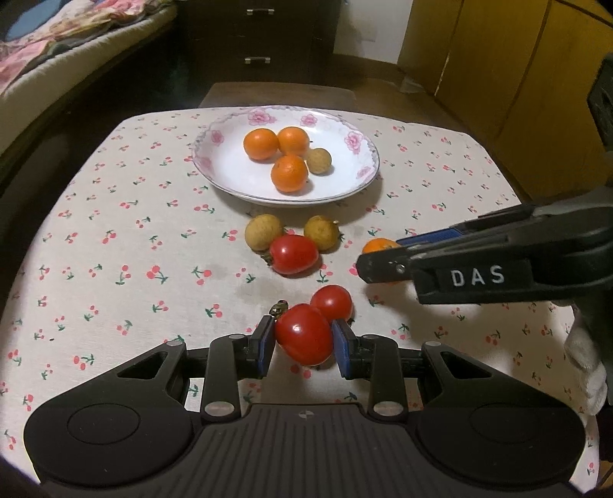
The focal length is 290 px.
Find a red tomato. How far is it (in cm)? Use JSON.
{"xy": [303, 332], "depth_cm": 14.1}
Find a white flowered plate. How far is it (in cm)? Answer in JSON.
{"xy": [218, 153], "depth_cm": 27.7}
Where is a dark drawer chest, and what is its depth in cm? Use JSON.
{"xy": [235, 40], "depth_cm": 77.7}
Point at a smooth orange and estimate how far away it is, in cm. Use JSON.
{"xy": [260, 144], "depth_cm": 27.0}
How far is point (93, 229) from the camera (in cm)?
21.4
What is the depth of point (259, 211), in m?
0.251
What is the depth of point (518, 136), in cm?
61.4
